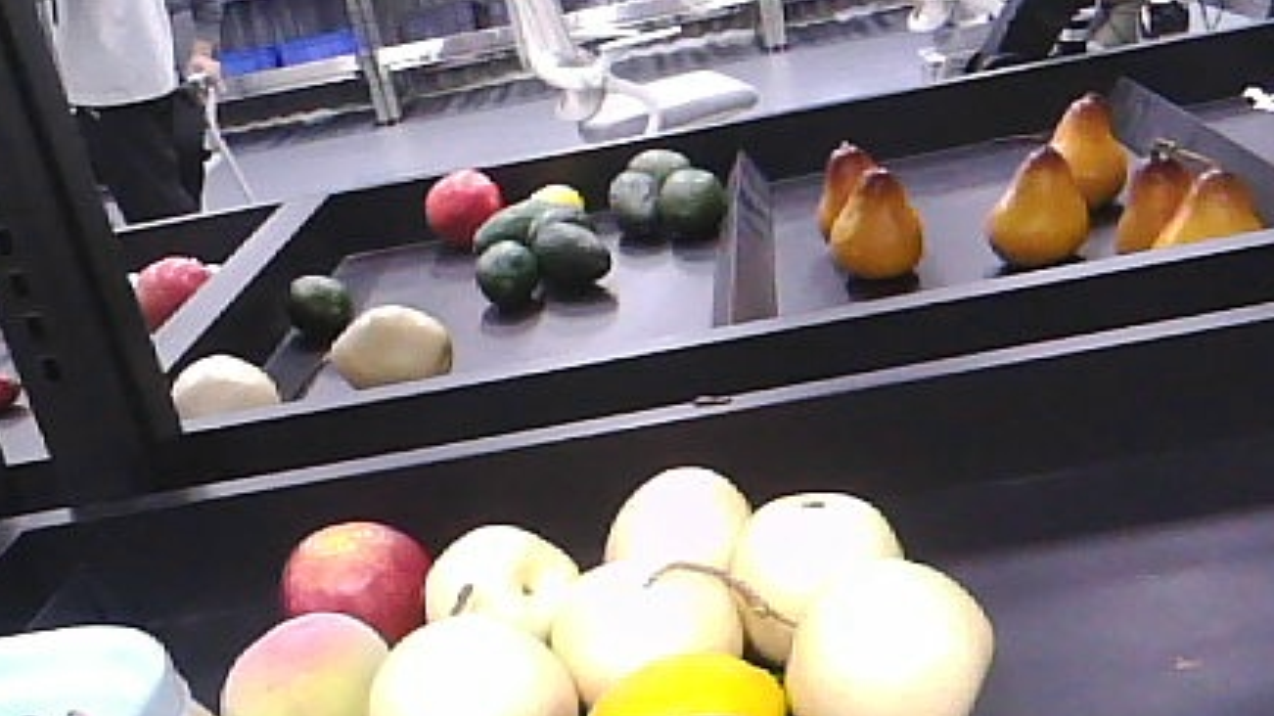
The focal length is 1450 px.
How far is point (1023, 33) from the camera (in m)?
2.428
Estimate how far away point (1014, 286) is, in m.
0.884
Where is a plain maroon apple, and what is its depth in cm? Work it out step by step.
Position in the image: (462, 198)
Opposite edges: (434, 231), (488, 177)
Apparent size = √((488 - 434)² + (231 - 177)²) = 76 px
Actual size ≈ 8.0 cm
Distance from the camera = focal length · actual size / apparent size = 1450 · 8.0 / 76 = 152.6 cm
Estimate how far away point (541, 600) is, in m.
0.678
